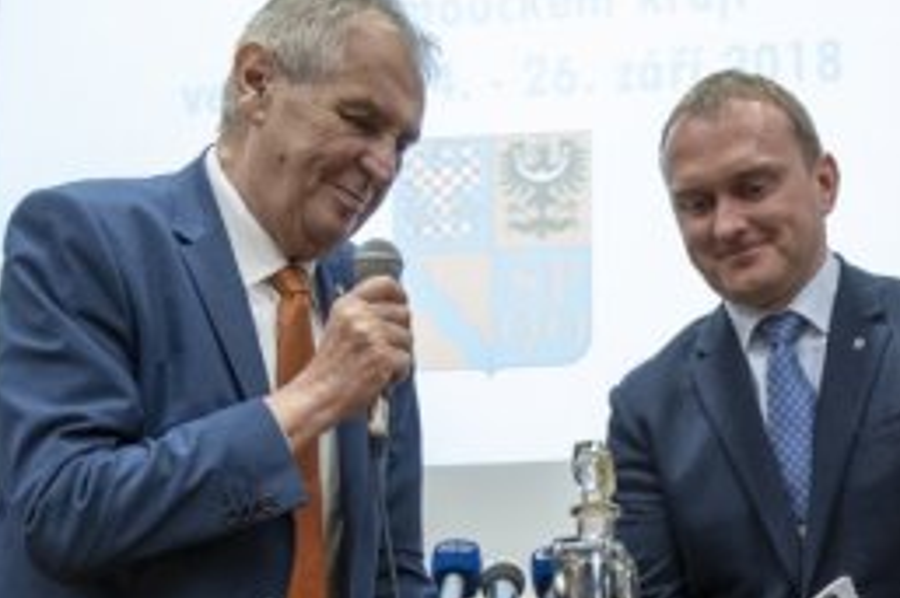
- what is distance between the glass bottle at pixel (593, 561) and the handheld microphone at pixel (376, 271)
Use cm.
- Estimated: 46 centimeters.
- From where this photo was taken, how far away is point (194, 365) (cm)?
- Roughly 282 centimeters.
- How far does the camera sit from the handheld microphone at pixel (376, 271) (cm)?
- That's 281 centimeters.
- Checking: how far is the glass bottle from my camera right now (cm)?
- The camera is 256 centimeters from the glass bottle.
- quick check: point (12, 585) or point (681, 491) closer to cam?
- Looks like point (12, 585).
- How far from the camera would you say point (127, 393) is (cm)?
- The camera is 274 centimeters from point (127, 393).
